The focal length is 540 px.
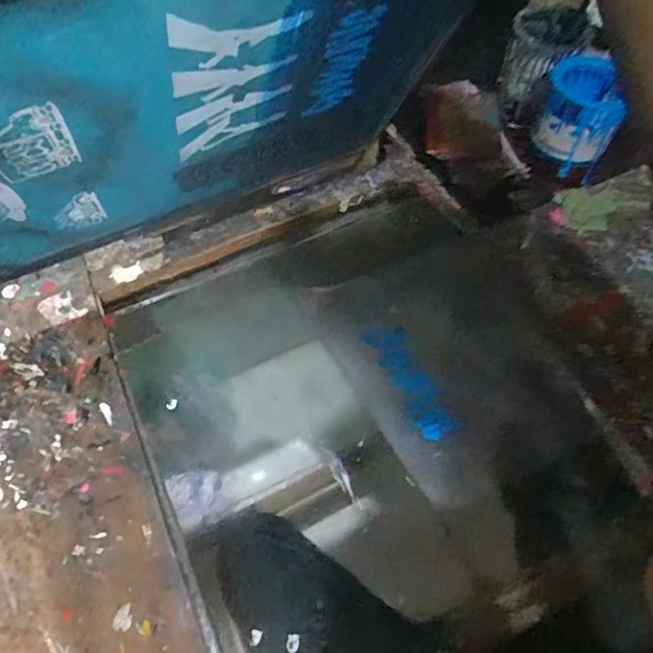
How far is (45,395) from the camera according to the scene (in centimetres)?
61.3

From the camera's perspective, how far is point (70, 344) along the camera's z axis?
2.144ft

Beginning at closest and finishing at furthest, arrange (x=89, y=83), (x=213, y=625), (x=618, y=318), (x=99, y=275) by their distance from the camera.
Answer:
(x=89, y=83) → (x=213, y=625) → (x=618, y=318) → (x=99, y=275)

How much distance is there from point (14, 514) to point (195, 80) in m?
0.46

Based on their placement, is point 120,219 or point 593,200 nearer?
point 120,219

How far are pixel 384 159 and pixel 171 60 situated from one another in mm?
505

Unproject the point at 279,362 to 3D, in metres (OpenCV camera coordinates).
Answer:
(-0.107, 0.083, 1.227)

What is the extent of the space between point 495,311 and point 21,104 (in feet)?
1.81

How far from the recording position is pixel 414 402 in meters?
0.61

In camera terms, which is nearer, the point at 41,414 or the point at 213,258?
the point at 41,414

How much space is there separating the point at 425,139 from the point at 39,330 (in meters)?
0.57

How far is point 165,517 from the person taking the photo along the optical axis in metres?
0.55

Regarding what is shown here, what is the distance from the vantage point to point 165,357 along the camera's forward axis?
3.813ft

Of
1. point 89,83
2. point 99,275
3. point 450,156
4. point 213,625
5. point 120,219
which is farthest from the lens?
point 99,275

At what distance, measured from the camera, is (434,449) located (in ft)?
1.91

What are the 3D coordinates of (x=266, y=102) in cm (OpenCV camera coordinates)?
(-5.1, -19.0, 45.4)

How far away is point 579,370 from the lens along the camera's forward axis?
0.64 metres

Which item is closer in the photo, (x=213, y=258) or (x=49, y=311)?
(x=49, y=311)

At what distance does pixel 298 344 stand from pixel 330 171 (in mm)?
523

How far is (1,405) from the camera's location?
0.61 meters

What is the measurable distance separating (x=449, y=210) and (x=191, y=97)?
18.09 inches

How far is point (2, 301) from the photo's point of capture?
681 millimetres

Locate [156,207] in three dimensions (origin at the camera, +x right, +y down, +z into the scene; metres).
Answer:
(-0.187, -0.131, 0.589)
